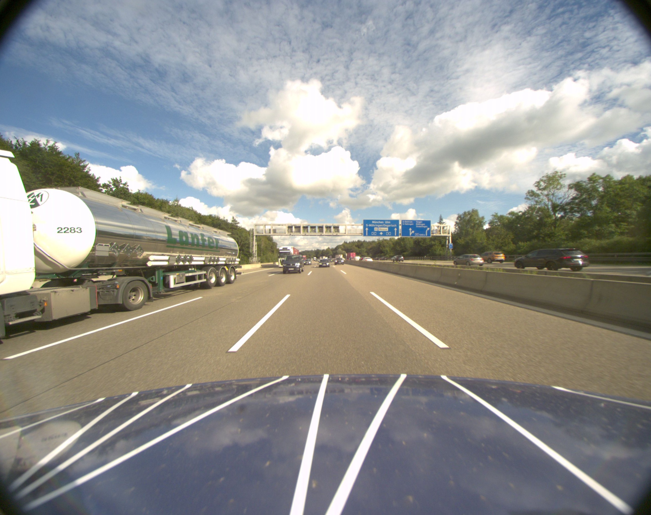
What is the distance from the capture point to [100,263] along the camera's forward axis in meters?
6.76

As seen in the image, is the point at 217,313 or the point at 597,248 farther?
the point at 597,248

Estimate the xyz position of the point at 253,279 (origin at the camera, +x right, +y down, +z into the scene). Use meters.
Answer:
(-6.06, 1.61, 18.90)

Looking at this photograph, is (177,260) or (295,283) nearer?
(177,260)

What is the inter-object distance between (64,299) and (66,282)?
1.35m

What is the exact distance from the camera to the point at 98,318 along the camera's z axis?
7143 mm

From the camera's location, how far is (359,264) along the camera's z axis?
40.9m

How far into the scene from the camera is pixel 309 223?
5503 centimetres

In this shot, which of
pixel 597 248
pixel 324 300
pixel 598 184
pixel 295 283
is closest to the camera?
pixel 324 300

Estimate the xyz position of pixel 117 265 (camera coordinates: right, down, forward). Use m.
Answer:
(-6.72, 0.19, 7.33)

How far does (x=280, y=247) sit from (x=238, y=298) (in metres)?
35.6

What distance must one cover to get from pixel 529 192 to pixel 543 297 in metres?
47.3

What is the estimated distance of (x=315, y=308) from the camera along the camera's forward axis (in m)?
7.44

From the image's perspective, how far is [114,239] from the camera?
6851mm

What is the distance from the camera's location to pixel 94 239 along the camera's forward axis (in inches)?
250

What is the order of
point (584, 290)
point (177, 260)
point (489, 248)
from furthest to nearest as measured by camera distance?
point (489, 248) → point (177, 260) → point (584, 290)

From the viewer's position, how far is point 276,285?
14431 millimetres

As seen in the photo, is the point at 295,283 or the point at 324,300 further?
the point at 295,283

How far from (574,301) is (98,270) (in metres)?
13.2

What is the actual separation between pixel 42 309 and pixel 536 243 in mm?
50079

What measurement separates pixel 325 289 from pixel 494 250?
4950cm

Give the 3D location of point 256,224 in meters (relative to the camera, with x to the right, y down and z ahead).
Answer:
(-16.79, -8.44, 54.79)

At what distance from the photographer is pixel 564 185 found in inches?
1402
